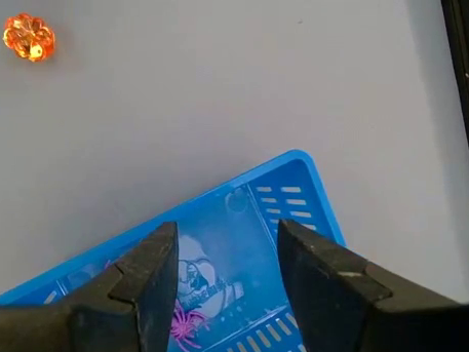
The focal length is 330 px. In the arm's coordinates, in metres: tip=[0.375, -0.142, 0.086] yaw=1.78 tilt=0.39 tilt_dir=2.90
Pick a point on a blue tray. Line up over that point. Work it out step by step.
Blue tray: pixel (231, 290)
Where the gripper would land: (185, 214)
Offset right in the picture ~ 0.029 m
Offset up in the picture ~ -0.048 m
Picture right, in the arm's axes = (cos(yaw), sin(yaw)) = (cos(1.78), sin(1.78)) = (-0.208, 0.978)
Picture up, in the arm's axes = (-sin(yaw), cos(yaw)) = (-0.978, -0.208)
Move = offset right * picture right + offset up * picture up = 0.029 * (-0.208, 0.978) + (-0.048) * (-0.978, -0.208) = (0.041, 0.038) m
Target = tip + move = (0.375, -0.142) + (0.041, 0.038) = (0.416, -0.104) m
Distance to move = sqrt(0.041**2 + 0.038**2) = 0.056 m
Lined up to begin with (within 0.02 m)? 0.056 >= 0.02, so no
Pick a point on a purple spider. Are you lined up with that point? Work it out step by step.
Purple spider: pixel (186, 319)
Where the gripper would land: (185, 214)
Offset right in the picture ~ 0.001 m
Offset up in the picture ~ -0.064 m
Picture right, in the arm's axes = (cos(yaw), sin(yaw)) = (cos(1.78), sin(1.78)) = (-0.208, 0.978)
Picture up, in the arm's axes = (-sin(yaw), cos(yaw)) = (-0.978, -0.208)
Move = offset right * picture right + offset up * picture up = 0.001 * (-0.208, 0.978) + (-0.064) * (-0.978, -0.208) = (0.062, 0.014) m
Target = tip + move = (0.375, -0.142) + (0.062, 0.014) = (0.437, -0.128) m
Distance to move = sqrt(0.062**2 + 0.014**2) = 0.064 m
Lined up (within 0.02 m)? 0.064 >= 0.02, so no
